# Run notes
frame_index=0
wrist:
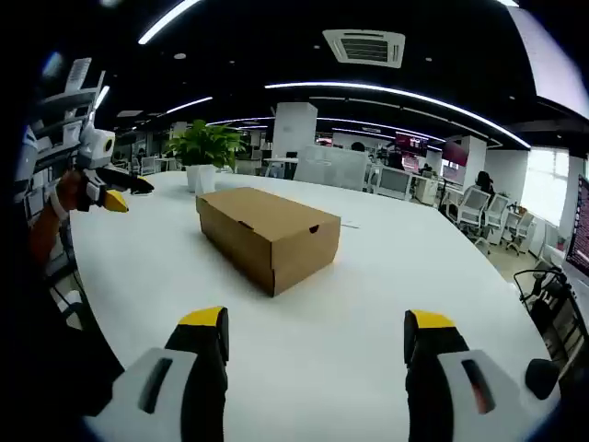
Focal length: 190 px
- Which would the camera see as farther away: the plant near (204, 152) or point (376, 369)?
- the plant near (204, 152)
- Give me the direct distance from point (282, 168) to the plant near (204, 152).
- around 371 centimeters
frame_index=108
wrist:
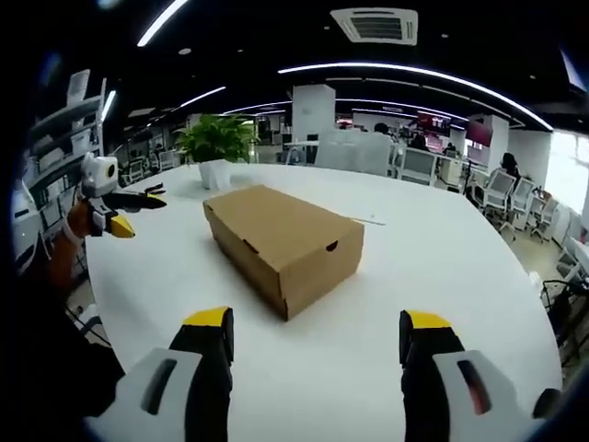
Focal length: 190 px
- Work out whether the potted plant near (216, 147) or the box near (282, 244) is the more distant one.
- the potted plant
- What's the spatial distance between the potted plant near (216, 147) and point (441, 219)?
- around 85 centimeters
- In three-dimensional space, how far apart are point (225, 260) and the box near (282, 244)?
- around 18 centimeters
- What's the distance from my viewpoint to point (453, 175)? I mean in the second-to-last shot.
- around 272 centimeters
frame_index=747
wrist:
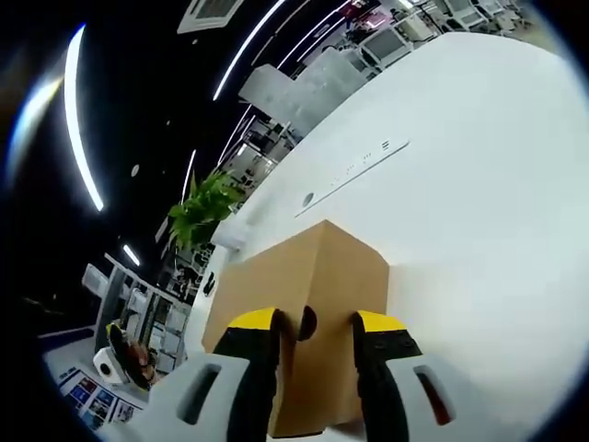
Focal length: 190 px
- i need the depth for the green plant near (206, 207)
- around 65 centimeters
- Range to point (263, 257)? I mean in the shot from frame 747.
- around 19 centimeters
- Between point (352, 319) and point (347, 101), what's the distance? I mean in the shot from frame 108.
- around 620 centimeters
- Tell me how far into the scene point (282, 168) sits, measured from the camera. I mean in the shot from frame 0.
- around 427 centimeters
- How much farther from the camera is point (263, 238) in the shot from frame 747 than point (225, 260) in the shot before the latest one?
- 22 centimeters
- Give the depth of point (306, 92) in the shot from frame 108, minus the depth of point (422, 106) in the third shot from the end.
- 97 centimeters
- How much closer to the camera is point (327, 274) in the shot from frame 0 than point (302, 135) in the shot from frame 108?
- 476 centimeters
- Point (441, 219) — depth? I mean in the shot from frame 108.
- around 53 centimeters
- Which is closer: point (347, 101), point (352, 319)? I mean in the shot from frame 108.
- point (352, 319)
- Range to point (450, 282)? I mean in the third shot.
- around 12 centimeters
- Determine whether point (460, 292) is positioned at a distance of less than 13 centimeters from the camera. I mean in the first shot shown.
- nope
